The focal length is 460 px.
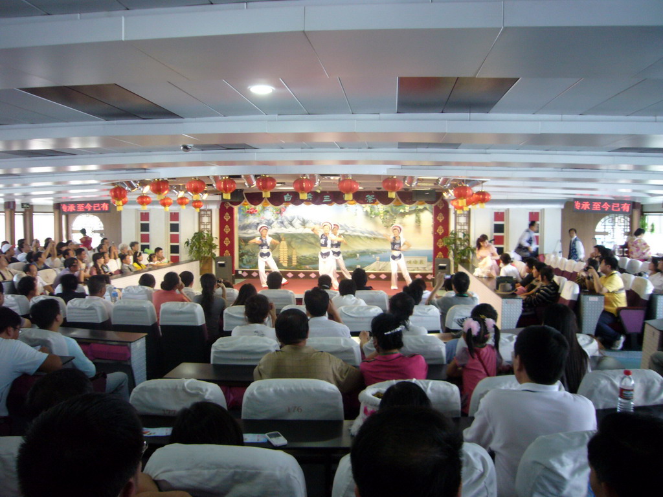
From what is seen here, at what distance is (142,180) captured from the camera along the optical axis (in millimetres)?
10297

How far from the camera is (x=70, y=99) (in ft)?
15.1

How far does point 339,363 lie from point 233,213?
45.9 feet

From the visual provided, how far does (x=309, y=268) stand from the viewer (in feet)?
53.3

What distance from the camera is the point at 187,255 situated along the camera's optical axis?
1681 centimetres

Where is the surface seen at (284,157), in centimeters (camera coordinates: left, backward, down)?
(77, -745, -149)

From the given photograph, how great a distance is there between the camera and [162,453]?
1647mm

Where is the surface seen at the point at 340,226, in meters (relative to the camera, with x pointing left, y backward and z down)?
(-0.33, -15.77, -0.75)

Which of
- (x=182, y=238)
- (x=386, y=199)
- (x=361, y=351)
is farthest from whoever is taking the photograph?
(x=182, y=238)

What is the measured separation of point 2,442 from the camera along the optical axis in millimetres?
1875

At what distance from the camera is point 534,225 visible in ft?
41.3

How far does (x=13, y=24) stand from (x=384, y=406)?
3.14 m

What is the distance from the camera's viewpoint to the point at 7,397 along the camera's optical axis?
292 centimetres

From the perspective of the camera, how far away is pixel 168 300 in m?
6.26

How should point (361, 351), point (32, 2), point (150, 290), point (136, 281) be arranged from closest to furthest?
1. point (32, 2)
2. point (361, 351)
3. point (150, 290)
4. point (136, 281)

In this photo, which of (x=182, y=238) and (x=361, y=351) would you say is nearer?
(x=361, y=351)

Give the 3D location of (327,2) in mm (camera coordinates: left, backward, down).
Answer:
(24, -2566, -1390)

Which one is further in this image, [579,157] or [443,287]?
[443,287]

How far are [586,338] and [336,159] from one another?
4.72 meters

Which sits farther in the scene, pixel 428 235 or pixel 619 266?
pixel 428 235

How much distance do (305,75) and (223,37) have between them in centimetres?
76

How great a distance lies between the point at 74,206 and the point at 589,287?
14.1m

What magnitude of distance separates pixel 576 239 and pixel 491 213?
3268 mm
